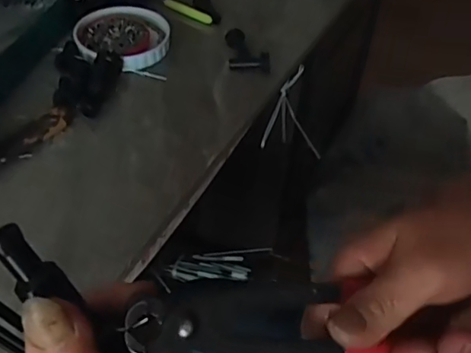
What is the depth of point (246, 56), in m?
0.50
